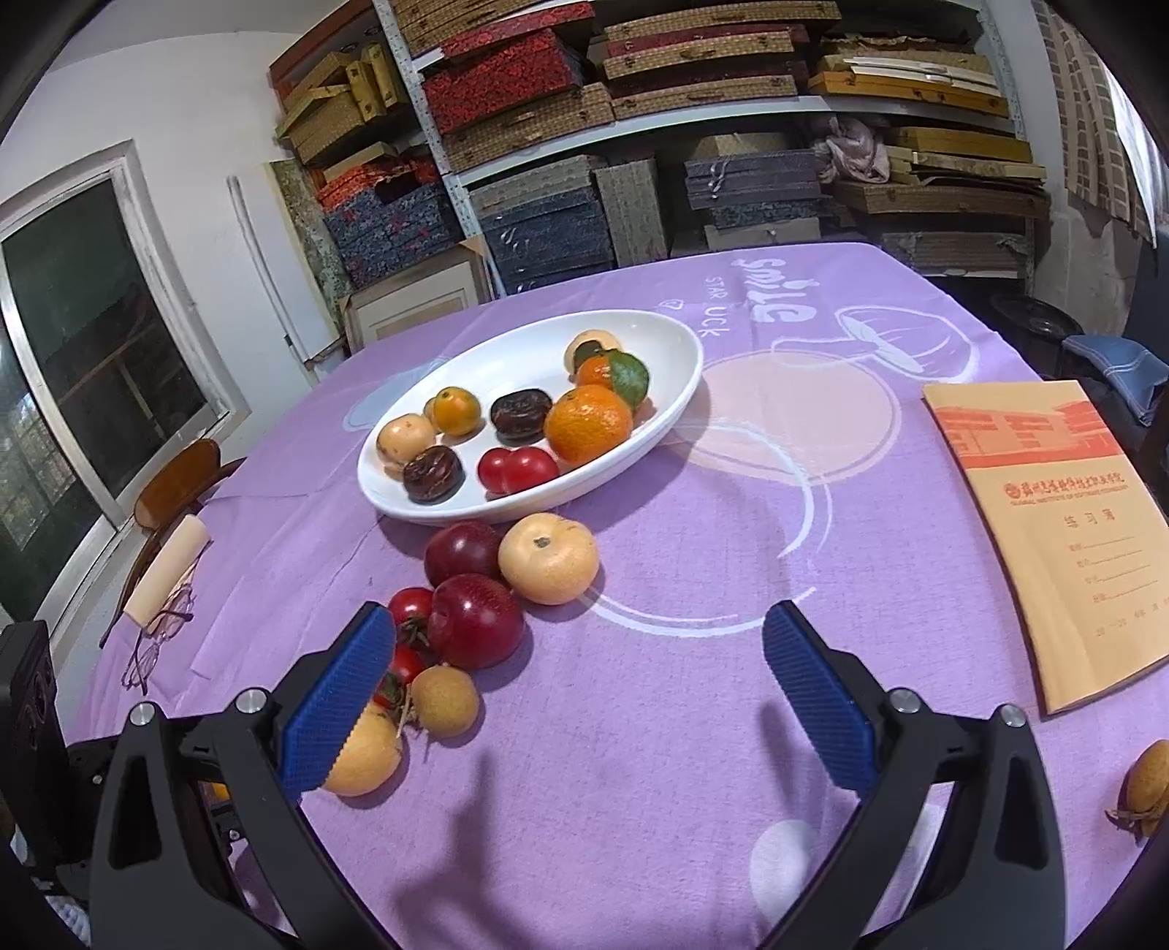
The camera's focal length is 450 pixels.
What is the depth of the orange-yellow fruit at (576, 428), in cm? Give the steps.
Actual size ≈ 4.6 cm
Endpoints: (549, 445), (623, 400)
Apparent size = √((623 − 549)² + (445 − 400)²) = 87 px
Distance from the camera = focal length × actual size / apparent size = 450 × 4.6 / 87 = 23.8 cm
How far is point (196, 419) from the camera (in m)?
1.07
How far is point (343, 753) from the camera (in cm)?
13.0
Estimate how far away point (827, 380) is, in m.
0.27
